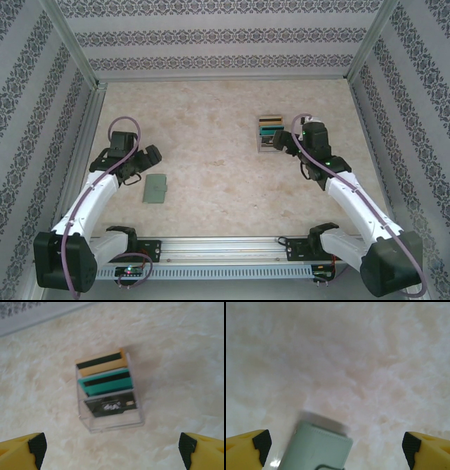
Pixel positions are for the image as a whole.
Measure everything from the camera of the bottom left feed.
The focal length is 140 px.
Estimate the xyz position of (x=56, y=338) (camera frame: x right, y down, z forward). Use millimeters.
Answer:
(-171, -149, 418)

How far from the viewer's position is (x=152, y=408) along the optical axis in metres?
0.253

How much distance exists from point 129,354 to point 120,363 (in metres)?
0.083

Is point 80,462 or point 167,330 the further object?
point 167,330

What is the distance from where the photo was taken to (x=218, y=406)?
22.3 centimetres

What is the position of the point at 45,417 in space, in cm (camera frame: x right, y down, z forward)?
(-15.3, 7.0, 31.3)

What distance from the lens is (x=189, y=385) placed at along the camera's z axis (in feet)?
0.822

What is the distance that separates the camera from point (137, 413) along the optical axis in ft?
0.830

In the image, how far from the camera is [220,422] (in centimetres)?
21.4

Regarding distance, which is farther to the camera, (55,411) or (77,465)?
(55,411)

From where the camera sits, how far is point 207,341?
27.5 cm

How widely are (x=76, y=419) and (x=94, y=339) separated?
0.697 feet

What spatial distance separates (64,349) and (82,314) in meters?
0.136

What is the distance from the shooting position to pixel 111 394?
226mm

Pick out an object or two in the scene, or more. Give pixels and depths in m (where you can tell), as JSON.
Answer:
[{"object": "yellow-gold card", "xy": [101, 362], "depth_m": 0.245}, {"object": "dark grey card", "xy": [112, 404], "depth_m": 0.240}, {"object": "clear plastic case", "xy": [115, 424]}, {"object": "teal card", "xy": [106, 382], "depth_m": 0.242}]

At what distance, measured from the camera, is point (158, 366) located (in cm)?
28.3

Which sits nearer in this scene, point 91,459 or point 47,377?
point 91,459

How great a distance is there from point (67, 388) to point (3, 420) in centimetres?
18.7
